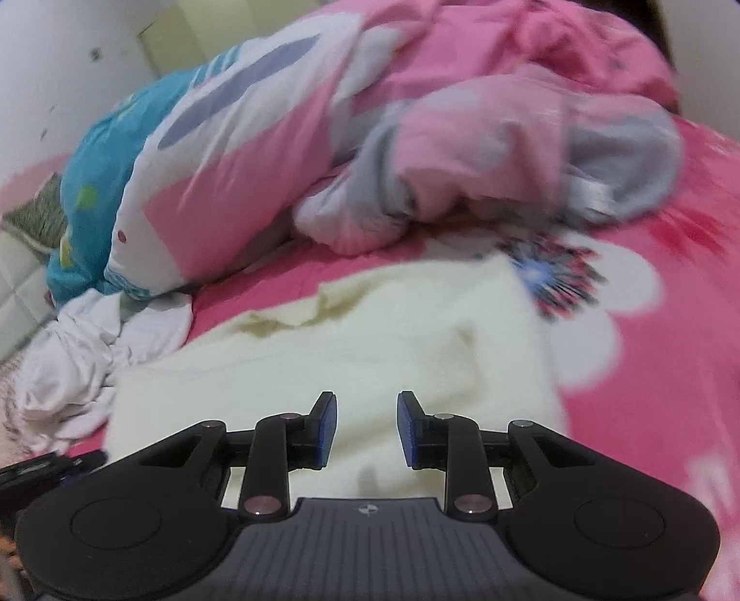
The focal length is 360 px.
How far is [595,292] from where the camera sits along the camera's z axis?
25.8 centimetres

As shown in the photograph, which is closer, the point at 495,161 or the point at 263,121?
the point at 495,161

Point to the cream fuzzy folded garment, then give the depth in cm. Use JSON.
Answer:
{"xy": [372, 351], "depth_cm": 26.0}

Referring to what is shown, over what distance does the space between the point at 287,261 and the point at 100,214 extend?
37.4cm

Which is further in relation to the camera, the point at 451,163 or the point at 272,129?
the point at 272,129

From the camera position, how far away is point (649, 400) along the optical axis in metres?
0.17

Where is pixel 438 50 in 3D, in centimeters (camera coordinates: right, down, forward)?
(10.3, -38.0, 44.7)

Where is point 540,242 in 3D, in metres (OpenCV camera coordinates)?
(0.169, -0.060, 0.331)

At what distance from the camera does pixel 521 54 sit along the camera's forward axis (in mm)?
483

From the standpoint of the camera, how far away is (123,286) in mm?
516

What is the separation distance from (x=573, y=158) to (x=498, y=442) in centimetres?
33.6

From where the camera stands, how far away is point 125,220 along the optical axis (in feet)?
1.34

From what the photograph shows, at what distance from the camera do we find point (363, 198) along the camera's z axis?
1.222 ft

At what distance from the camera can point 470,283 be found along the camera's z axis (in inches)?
11.44

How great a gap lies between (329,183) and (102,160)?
1.437 ft

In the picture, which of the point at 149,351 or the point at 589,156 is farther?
the point at 149,351

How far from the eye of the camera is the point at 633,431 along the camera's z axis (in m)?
0.16

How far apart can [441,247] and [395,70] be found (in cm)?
26.6
